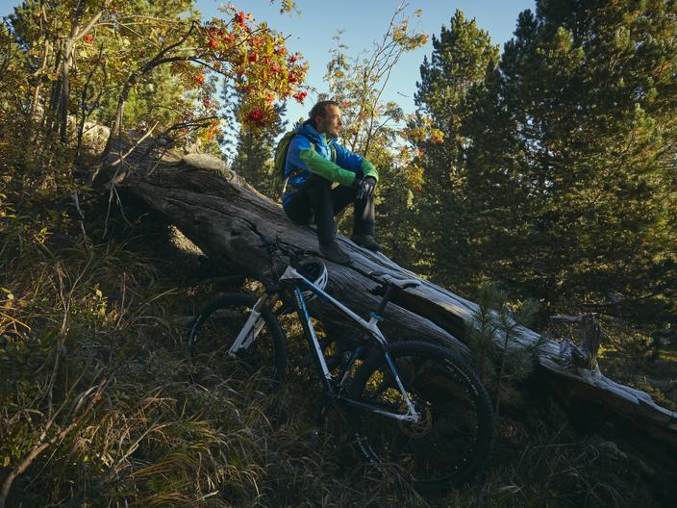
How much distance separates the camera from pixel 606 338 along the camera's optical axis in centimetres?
1306

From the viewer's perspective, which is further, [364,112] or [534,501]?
[364,112]

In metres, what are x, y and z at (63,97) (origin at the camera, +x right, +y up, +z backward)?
(-3.06, 1.74, -4.94)

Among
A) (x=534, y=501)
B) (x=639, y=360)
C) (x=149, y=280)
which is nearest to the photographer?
(x=534, y=501)

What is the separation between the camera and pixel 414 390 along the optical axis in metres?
3.15

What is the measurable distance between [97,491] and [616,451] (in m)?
3.27

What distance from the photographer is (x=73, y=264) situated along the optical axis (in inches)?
180

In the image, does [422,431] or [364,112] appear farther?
[364,112]

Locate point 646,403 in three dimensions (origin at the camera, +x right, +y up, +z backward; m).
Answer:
(2.14, -1.04, -3.08)

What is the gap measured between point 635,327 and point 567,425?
8.71 metres

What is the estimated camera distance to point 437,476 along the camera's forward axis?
9.95ft

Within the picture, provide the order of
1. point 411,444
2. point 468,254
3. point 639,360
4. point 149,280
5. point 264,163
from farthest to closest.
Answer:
point 264,163, point 468,254, point 639,360, point 149,280, point 411,444

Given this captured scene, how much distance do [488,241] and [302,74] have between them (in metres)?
7.18

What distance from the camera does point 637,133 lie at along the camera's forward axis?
9.33 meters

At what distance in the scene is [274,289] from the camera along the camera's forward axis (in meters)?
3.72

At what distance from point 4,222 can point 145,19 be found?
9.80ft

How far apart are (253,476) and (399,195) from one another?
17271 mm

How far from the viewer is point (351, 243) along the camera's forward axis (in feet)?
15.6

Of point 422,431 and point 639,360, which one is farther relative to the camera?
point 639,360

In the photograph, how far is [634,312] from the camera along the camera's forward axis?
1014 centimetres

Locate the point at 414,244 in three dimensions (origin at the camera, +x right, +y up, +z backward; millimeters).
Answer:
(2665, 321, -15461)

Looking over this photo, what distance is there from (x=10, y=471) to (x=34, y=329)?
50.4 inches

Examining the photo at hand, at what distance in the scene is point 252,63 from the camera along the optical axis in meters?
5.31
